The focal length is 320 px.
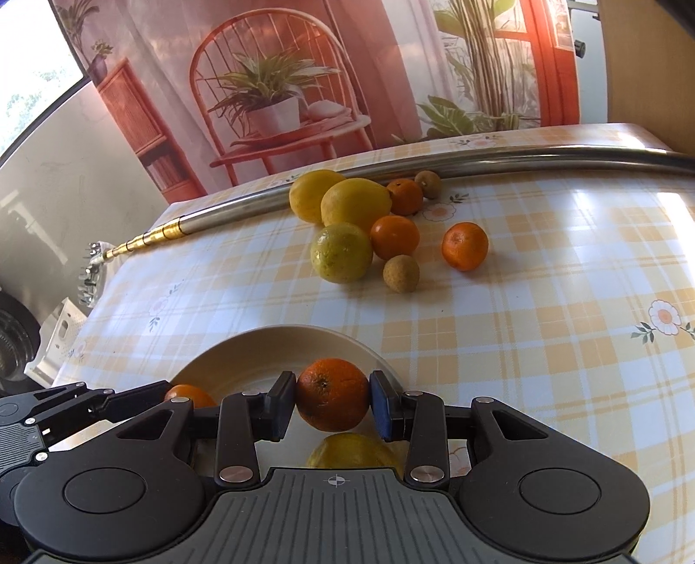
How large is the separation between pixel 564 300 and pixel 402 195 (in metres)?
0.17

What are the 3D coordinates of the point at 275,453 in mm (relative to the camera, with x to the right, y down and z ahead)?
(-34, 89, 177)

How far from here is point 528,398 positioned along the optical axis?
15.2 centimetres

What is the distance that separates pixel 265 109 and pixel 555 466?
83.5 cm

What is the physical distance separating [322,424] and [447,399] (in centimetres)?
8.5

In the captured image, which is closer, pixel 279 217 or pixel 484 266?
pixel 484 266

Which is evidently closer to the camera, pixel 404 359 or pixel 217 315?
pixel 404 359

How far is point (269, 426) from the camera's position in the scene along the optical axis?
3.67 inches

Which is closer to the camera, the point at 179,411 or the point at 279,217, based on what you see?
the point at 179,411

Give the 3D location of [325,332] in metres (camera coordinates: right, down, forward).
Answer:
(-0.004, 0.017, 0.197)

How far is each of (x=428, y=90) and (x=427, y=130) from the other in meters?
0.10

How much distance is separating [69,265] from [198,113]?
0.92 metres

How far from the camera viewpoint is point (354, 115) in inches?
25.98

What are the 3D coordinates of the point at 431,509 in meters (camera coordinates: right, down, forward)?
(0.018, 0.036, 0.047)

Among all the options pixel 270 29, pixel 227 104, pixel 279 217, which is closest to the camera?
pixel 279 217

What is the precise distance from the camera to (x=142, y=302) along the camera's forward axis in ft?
1.21

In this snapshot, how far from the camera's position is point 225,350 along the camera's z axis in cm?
22.1

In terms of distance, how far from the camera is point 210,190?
2.965ft

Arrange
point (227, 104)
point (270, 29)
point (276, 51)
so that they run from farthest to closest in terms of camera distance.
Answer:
point (227, 104) > point (276, 51) > point (270, 29)

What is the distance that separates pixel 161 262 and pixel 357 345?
361mm

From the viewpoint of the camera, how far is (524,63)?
43.3cm

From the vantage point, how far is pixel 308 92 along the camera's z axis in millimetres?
630

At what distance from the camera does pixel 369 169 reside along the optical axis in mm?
325
